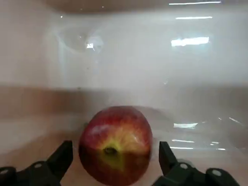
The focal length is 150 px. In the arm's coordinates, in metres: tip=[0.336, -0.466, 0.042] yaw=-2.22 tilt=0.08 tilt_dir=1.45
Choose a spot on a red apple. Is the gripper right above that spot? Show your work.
Red apple: at (116, 143)
Going straight down, the gripper lands at: (116, 144)
Error right in the image ~ 0.002 m
Error up in the image ~ 0.012 m
Image right, in the arm's axes = (cos(yaw), sin(yaw)) = (cos(-2.22), sin(-2.22)) = (-0.605, -0.797)
Image up, in the arm's axes = (-sin(yaw), cos(yaw)) = (0.797, -0.605)
Move = error right * image right + error up * image up = 0.002 * (-0.605, -0.797) + 0.012 * (0.797, -0.605) = (0.008, -0.009) m
Goal = tip + move = (0.336, -0.466) + (0.008, -0.009) = (0.344, -0.475) m
Distance to move = sqrt(0.008**2 + (-0.009)**2) = 0.012 m
Lined up (within 0.02 m)? 0.012 < 0.02, so yes
